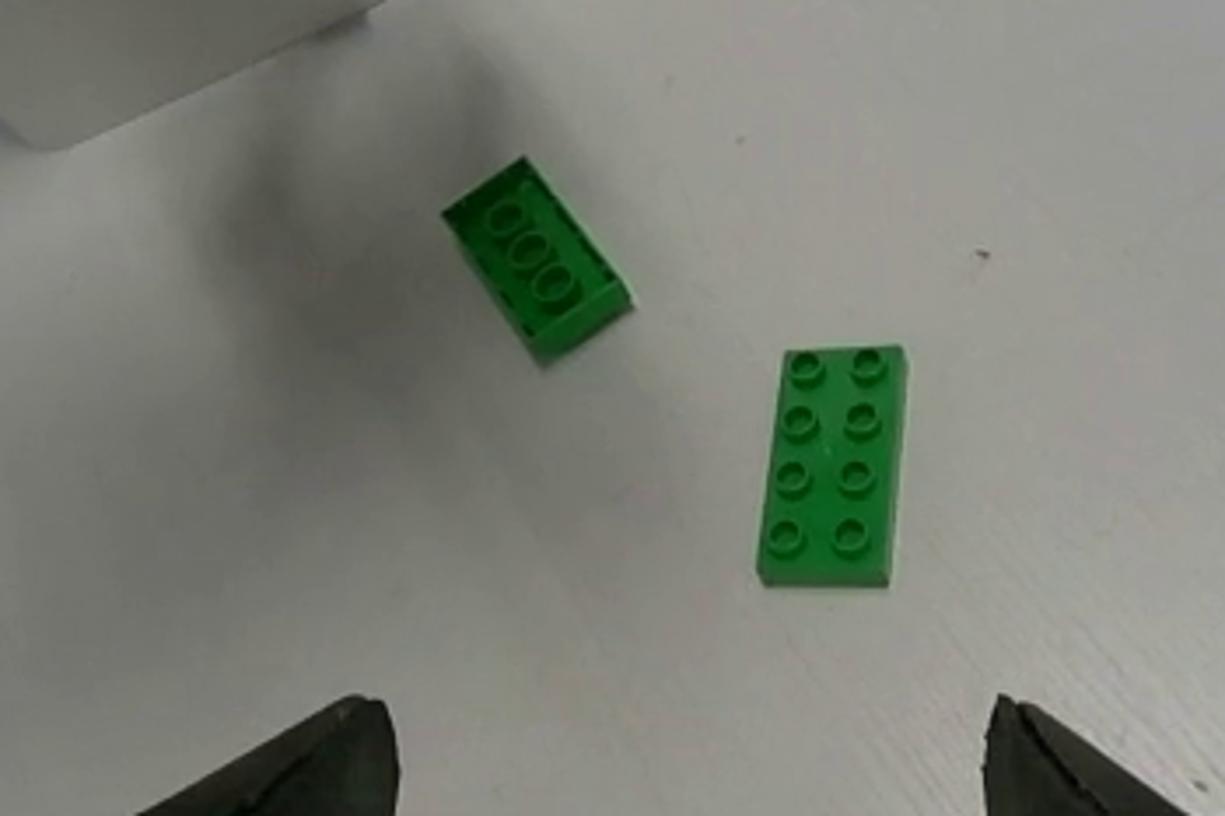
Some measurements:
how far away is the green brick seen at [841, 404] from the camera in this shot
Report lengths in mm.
Approx. 347 mm
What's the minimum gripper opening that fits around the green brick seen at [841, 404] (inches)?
Approx. 1.2 in
